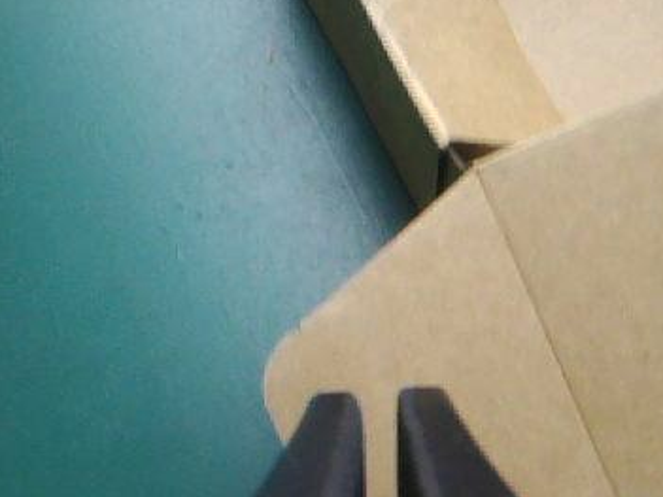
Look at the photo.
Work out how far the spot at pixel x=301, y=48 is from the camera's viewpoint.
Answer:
17.3 inches
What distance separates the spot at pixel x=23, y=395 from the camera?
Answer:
15.5 inches
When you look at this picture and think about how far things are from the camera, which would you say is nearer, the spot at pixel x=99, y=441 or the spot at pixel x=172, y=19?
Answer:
the spot at pixel x=99, y=441
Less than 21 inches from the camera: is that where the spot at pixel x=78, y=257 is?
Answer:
yes
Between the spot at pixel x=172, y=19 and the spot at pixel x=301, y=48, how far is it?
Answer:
2.5 inches
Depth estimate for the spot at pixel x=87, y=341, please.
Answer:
15.7 inches
